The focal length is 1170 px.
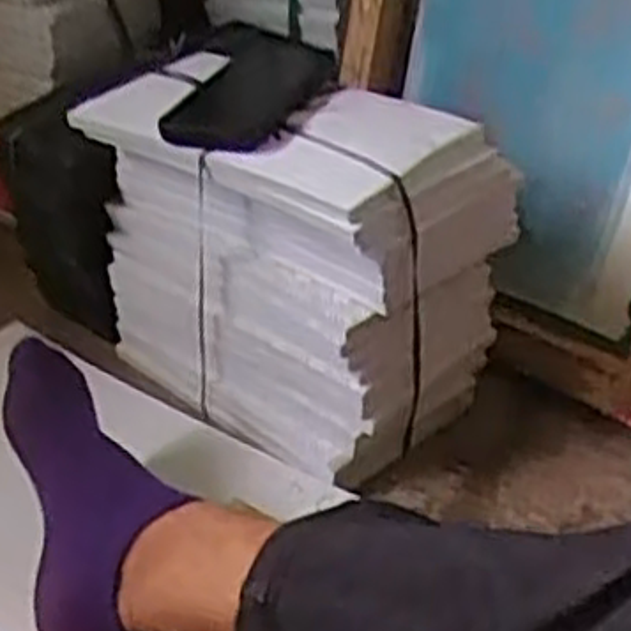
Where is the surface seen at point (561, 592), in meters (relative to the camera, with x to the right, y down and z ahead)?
(0.120, 0.136, 0.566)

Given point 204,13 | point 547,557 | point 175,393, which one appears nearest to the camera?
point 547,557

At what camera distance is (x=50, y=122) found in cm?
91.8

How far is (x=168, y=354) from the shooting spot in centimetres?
96.2

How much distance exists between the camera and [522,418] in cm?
89.6

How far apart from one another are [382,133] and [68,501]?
32.5cm

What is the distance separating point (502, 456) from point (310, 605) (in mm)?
309

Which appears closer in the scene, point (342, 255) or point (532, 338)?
point (342, 255)

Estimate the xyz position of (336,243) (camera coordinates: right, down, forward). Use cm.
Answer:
(1.4, -4.7, 77.3)

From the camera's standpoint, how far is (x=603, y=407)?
35.20 inches

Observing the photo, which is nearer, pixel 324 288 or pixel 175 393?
pixel 324 288

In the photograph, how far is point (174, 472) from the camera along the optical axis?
89.9 centimetres

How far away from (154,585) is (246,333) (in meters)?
0.25

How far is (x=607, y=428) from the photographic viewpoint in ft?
2.94

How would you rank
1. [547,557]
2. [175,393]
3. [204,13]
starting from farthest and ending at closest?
[204,13], [175,393], [547,557]

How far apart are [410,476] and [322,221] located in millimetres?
213

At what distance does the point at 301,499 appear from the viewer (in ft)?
2.79

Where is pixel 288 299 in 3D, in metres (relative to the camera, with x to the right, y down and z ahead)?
(-0.019, -0.011, 0.842)

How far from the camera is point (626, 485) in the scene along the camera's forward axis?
33.96 inches

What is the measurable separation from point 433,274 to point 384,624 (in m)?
0.30

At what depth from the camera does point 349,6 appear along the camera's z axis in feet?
3.62

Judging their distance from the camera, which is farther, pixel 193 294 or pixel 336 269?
pixel 193 294

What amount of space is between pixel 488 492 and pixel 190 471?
230 millimetres
